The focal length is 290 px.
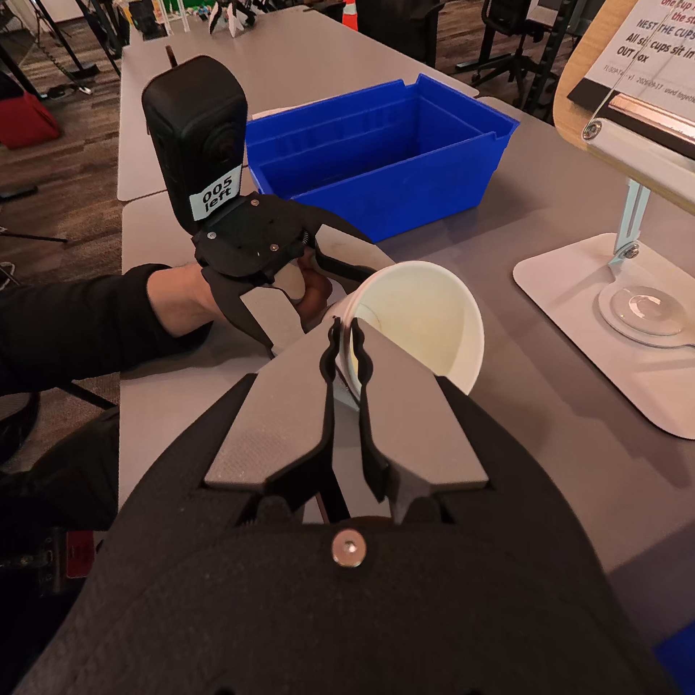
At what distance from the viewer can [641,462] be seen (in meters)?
0.231

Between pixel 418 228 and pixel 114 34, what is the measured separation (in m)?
2.437

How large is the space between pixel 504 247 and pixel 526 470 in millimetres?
379

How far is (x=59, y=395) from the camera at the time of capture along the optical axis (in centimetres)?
119.6

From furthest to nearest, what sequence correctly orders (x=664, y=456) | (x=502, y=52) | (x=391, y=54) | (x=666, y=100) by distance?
(x=502, y=52), (x=391, y=54), (x=664, y=456), (x=666, y=100)

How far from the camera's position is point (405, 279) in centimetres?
16.1

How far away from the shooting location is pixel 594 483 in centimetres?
22.6

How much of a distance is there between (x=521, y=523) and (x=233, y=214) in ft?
0.737

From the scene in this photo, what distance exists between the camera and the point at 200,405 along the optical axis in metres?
0.291

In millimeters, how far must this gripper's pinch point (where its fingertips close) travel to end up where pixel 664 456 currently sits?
284

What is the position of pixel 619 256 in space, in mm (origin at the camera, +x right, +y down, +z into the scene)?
(303, -101, 325)

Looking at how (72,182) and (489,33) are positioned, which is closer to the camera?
(72,182)

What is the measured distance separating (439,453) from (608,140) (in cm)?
27.3

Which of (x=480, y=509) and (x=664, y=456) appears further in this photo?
(x=664, y=456)

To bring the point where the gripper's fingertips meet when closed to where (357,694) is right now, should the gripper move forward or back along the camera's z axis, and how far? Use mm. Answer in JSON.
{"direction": "back", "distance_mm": 116}

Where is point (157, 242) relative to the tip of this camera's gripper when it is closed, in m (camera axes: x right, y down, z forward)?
(-0.287, -0.144, 0.289)

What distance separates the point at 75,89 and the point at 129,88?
4.250 m

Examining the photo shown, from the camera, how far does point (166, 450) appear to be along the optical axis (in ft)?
0.231

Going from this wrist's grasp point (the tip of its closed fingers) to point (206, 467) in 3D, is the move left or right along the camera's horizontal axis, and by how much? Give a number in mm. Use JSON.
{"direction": "left", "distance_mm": 32}

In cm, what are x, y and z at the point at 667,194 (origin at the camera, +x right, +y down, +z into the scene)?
(21.1, -10.1, 19.3)

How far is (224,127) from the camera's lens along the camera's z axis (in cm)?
14.1

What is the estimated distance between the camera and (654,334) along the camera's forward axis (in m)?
0.280

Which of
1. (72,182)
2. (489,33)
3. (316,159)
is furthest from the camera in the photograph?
(489,33)

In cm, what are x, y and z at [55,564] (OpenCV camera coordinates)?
(-33.8, 25.1, 33.7)

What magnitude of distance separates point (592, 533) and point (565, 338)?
17.3 centimetres

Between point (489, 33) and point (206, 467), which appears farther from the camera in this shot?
point (489, 33)

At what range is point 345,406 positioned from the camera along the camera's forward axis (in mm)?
277
